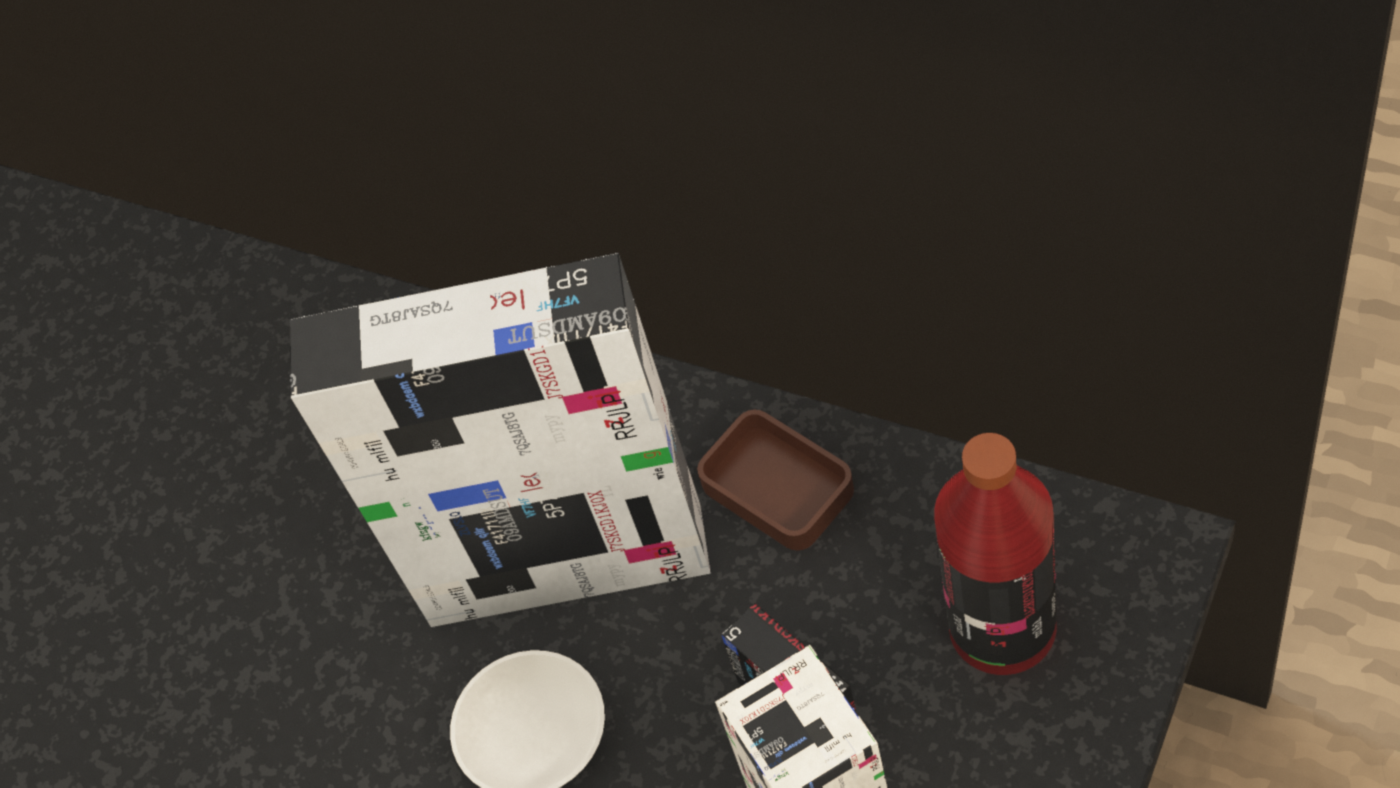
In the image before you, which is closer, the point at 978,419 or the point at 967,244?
the point at 967,244

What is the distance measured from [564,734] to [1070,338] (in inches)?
24.62

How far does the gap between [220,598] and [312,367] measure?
34.4cm

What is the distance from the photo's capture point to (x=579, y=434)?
1243 mm

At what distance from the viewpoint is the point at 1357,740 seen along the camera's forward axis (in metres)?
2.164

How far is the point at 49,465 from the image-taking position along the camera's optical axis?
154.6 cm

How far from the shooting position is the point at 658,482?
51.21 inches

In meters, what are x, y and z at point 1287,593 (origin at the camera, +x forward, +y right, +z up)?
(1.980, 0.561, -0.191)

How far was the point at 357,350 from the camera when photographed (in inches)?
46.50

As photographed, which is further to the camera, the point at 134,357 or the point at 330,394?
the point at 134,357

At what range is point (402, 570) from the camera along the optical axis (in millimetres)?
1351

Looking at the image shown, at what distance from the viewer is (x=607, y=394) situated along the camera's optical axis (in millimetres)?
1211

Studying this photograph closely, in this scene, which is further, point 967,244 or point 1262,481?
point 1262,481

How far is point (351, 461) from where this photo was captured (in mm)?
1235

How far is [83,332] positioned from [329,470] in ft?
0.840

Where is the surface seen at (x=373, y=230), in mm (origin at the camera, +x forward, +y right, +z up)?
(2125, -335, 168)

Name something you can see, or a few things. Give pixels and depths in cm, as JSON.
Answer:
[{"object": "bowl", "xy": [527, 722], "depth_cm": 136.8}, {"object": "box", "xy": [504, 439], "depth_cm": 123.6}]

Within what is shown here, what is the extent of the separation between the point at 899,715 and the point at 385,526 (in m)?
0.350
